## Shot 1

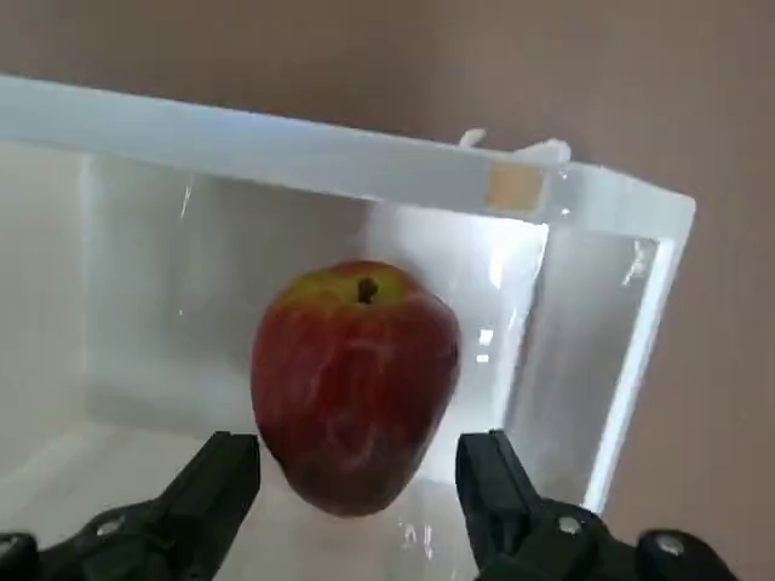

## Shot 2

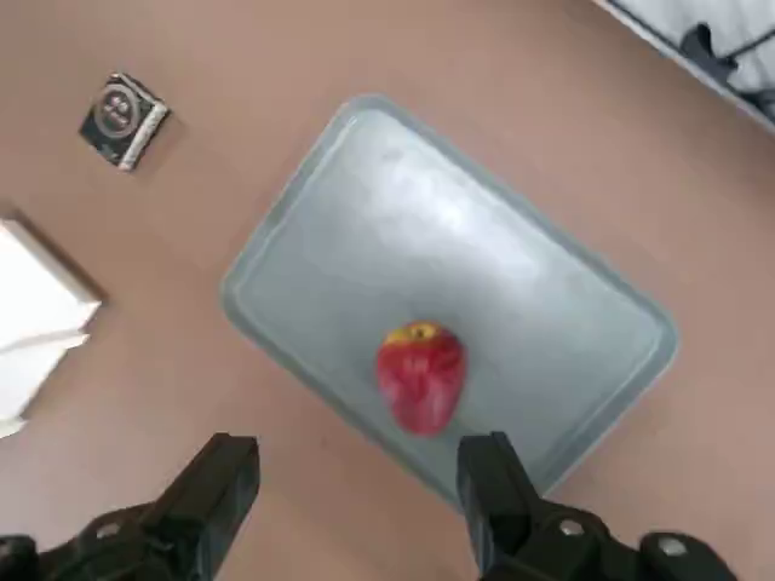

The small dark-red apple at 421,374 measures 7.1 centimeters across.
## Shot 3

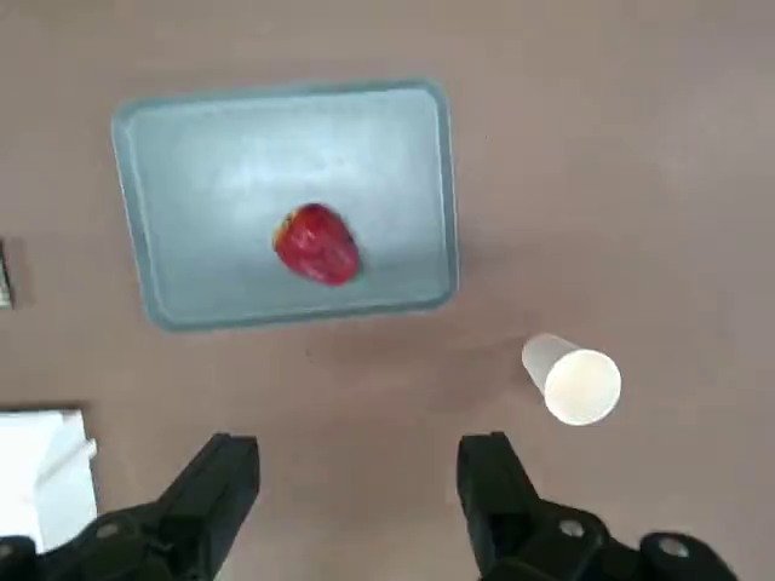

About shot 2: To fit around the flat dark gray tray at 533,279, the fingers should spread 25.4 centimeters.
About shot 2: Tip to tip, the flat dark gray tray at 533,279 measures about 35.6 centimeters.
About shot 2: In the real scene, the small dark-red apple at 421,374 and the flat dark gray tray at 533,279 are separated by 13.0 centimeters, point to point.
